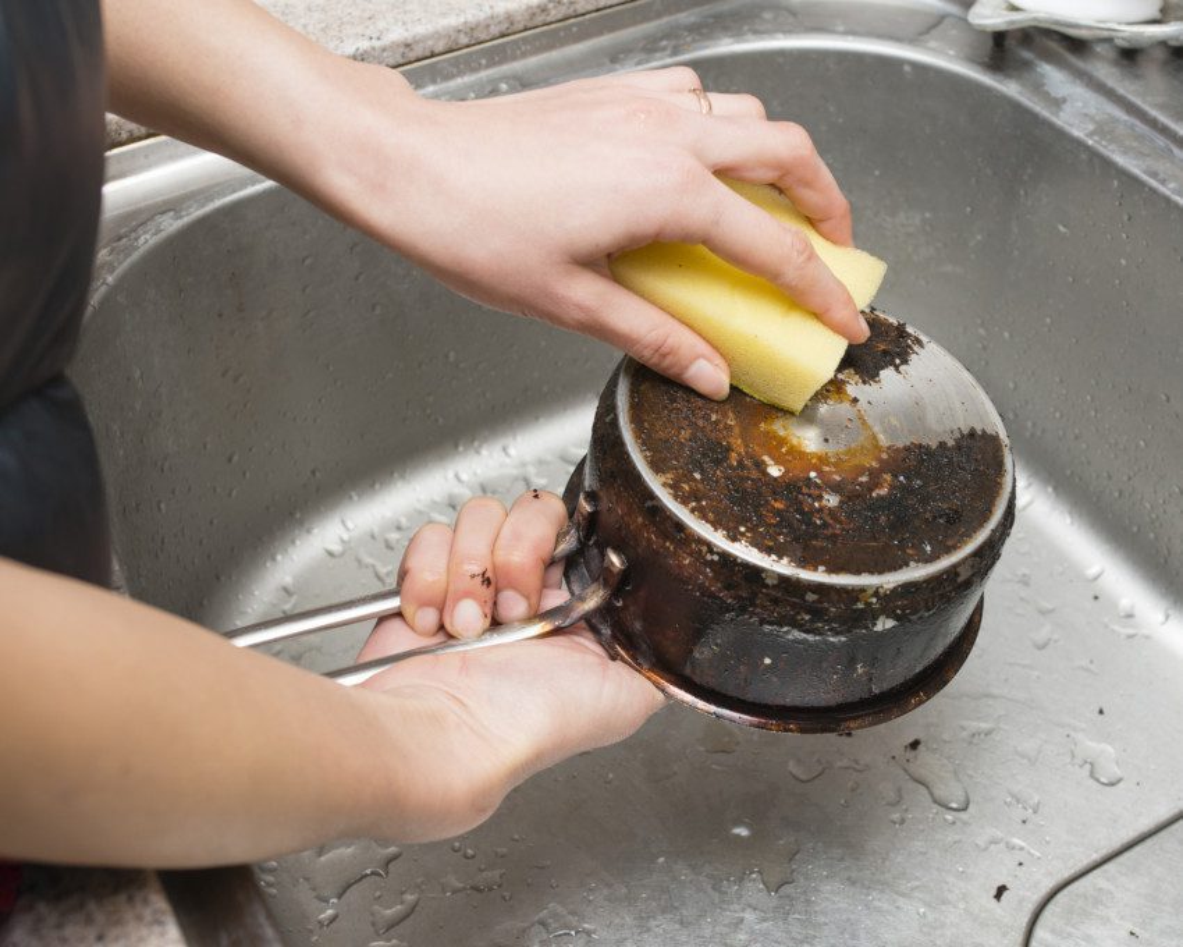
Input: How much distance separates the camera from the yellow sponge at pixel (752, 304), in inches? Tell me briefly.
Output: Roughly 25.2 in.
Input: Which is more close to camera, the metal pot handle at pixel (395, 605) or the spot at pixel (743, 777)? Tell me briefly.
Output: I'd say the metal pot handle at pixel (395, 605).
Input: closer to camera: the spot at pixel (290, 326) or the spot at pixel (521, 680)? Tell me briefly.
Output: The spot at pixel (521, 680), it seems.
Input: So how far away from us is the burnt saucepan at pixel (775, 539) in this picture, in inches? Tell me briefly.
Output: 23.8 in, roughly.
